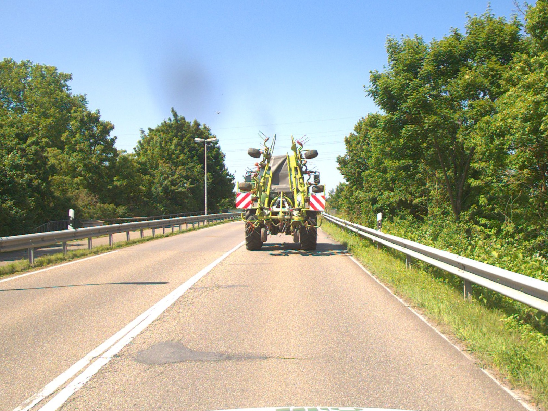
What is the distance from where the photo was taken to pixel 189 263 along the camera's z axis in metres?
14.1

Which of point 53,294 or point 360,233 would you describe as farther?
point 360,233

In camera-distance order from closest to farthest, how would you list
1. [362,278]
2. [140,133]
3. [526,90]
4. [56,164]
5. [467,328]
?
[467,328] < [362,278] < [526,90] < [56,164] < [140,133]

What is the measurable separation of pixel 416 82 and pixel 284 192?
292 inches

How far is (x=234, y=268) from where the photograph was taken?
42.2 feet

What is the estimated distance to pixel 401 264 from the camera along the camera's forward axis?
11137mm

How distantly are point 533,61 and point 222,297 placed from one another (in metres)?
8.75

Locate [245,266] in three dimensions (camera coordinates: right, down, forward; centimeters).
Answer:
(-67, 139, 1326)

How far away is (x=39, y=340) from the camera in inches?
241

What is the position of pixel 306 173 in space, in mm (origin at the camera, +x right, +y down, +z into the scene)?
(1119, -1075, 19172)

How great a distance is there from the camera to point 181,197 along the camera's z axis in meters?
54.5

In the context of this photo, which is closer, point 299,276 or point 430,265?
point 430,265

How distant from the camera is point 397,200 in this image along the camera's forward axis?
33.4 m

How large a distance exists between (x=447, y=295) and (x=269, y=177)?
8.82 meters

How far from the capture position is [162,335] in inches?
256

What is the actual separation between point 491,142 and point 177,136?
178 feet

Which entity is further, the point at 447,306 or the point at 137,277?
the point at 137,277

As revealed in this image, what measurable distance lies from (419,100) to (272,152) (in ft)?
19.8

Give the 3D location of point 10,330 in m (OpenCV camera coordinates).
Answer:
(-3.11, 1.41, 6.63)

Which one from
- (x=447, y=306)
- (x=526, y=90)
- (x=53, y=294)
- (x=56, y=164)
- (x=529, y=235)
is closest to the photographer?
(x=447, y=306)

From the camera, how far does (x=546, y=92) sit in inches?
488

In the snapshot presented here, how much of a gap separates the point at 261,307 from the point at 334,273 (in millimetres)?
4201

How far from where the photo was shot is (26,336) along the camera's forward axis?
629cm
